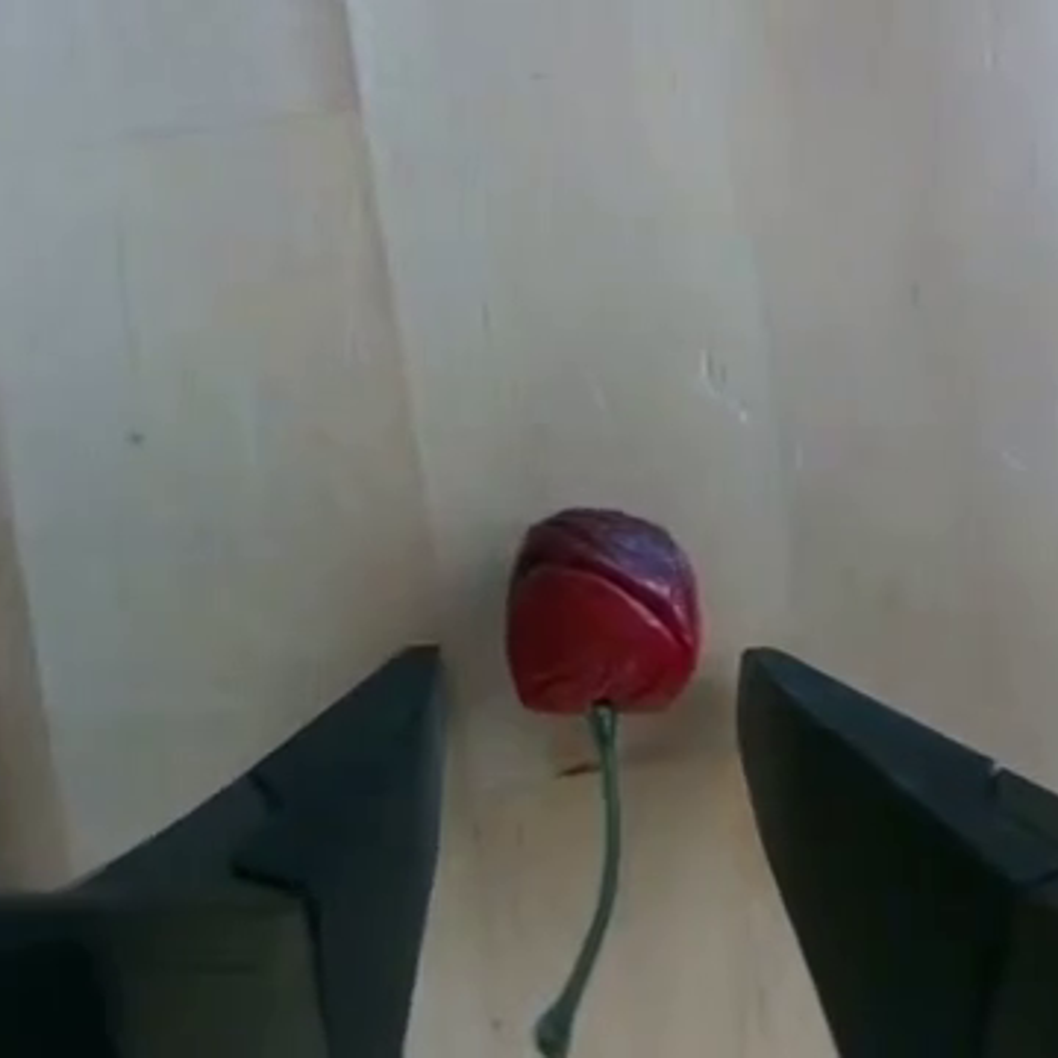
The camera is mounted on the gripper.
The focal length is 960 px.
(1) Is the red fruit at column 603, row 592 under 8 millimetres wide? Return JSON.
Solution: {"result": false}
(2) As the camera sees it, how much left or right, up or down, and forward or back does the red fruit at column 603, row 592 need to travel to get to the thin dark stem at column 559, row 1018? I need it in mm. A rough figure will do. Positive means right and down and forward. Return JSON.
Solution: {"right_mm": -4, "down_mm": 50, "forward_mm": 16}
